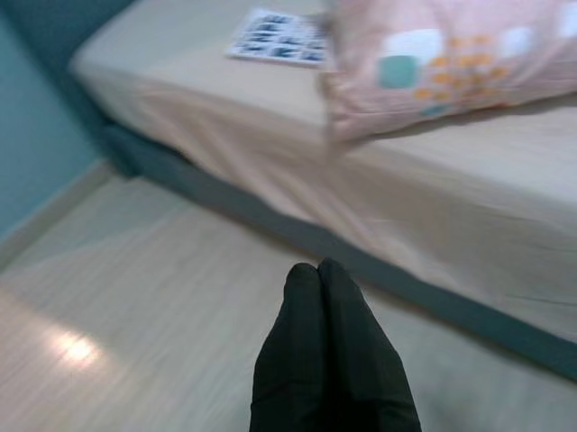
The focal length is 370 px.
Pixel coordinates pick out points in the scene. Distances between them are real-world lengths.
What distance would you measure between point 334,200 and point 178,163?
0.445 meters

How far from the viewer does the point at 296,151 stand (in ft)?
1.987

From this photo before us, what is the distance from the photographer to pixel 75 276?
0.963 meters

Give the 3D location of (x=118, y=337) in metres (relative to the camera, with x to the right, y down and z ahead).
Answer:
(-0.405, 0.279, 0.853)

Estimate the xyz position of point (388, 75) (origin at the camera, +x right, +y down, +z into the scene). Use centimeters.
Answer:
(11.9, -17.7, 45.3)

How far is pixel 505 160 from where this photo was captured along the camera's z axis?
468mm

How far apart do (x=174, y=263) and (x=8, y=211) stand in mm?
465

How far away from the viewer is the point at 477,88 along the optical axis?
1.492ft

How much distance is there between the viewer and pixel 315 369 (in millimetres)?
66

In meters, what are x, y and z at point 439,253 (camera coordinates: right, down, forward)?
(0.232, 0.056, 0.578)

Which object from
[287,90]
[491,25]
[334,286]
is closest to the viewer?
[334,286]

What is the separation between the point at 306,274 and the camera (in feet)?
0.302

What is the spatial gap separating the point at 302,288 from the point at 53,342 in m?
1.002

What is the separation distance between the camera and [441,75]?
447 mm

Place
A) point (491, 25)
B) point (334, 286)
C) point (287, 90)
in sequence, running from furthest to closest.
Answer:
point (287, 90) → point (491, 25) → point (334, 286)

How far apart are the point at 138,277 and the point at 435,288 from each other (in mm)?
707

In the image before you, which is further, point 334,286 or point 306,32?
point 306,32

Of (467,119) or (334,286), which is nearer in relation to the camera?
(334,286)

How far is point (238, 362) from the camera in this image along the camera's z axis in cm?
78.6

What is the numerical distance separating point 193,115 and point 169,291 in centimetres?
44.2

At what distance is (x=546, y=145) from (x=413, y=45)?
0.720 feet

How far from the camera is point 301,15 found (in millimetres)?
757
